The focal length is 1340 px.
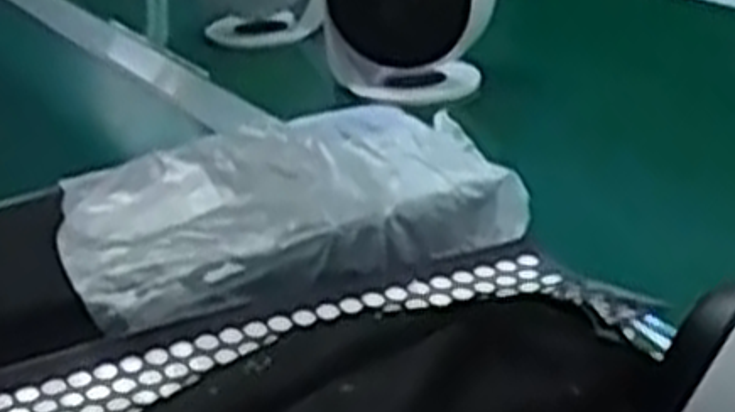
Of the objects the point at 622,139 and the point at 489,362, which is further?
the point at 622,139

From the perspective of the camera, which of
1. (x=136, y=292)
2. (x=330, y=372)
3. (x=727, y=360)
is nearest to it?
(x=727, y=360)

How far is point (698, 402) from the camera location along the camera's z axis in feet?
1.186

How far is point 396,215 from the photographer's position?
0.631 metres

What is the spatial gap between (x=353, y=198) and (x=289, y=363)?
24.4 cm

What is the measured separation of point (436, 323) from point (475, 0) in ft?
1.647

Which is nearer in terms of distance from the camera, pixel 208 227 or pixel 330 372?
pixel 330 372

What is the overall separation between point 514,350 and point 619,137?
677mm

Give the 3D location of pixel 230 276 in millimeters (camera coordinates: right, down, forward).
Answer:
(-61, 31, 598)

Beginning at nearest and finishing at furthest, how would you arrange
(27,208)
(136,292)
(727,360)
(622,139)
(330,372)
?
(727,360) < (330,372) < (136,292) < (27,208) < (622,139)

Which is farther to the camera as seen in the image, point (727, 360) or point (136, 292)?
point (136, 292)

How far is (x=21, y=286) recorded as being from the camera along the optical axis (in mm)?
580

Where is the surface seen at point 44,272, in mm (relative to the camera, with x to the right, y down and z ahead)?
(-141, 29, 583)

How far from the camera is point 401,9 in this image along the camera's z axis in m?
0.901

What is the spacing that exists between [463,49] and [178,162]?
297mm

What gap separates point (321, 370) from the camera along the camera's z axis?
15.82 inches

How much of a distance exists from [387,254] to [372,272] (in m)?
0.012

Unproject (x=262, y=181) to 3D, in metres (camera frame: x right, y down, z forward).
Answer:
(-0.053, -0.012, 0.673)

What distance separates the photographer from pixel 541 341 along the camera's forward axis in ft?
1.398

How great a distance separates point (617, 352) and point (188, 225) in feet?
0.806

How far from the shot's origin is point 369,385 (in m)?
0.404

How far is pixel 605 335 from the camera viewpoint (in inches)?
17.32

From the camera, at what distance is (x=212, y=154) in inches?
27.63
